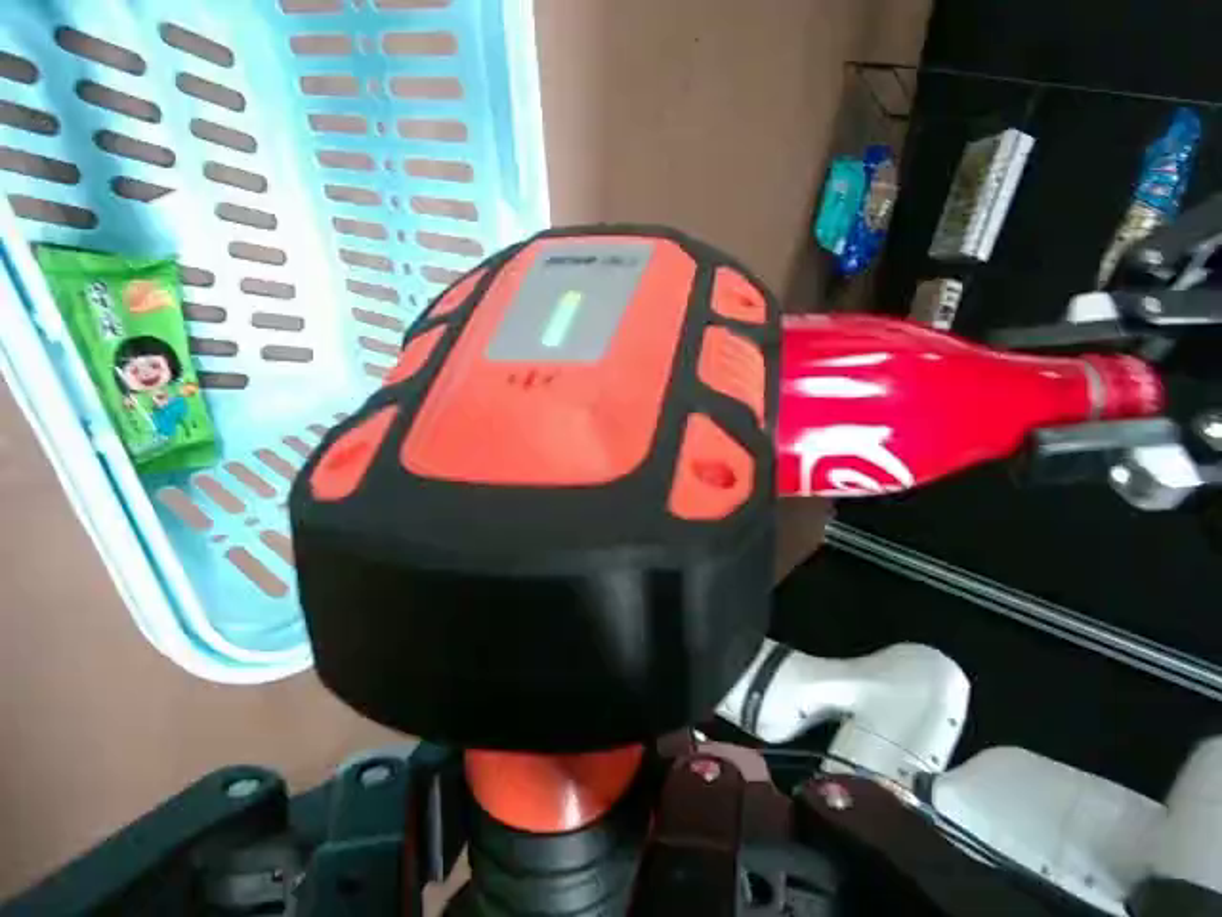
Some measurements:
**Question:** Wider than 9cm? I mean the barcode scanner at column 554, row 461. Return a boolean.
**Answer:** False

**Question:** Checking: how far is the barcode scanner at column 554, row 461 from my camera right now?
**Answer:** Approximately 87mm.

